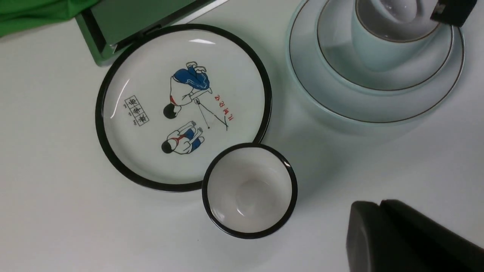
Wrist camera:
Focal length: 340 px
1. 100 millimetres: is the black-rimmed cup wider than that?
no
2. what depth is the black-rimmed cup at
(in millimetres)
332 millimetres
